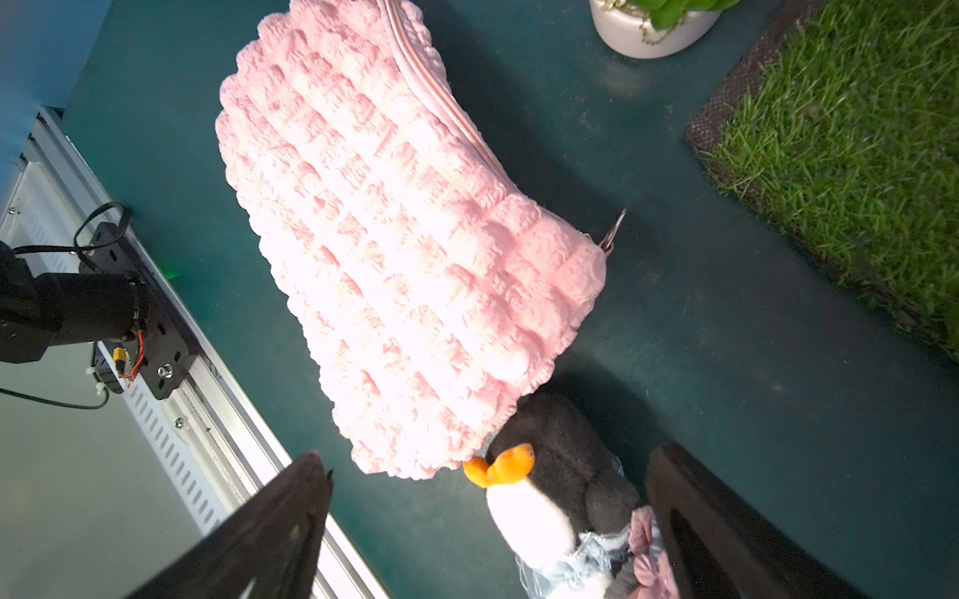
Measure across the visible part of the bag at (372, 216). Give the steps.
True size ≈ 28.6 cm
Endpoints: (244, 48), (515, 404)
Size in pixels = √((515 − 244)² + (404 − 48)²) = 447 px
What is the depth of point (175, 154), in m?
0.355
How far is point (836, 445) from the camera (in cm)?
17.9
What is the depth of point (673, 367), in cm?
20.4
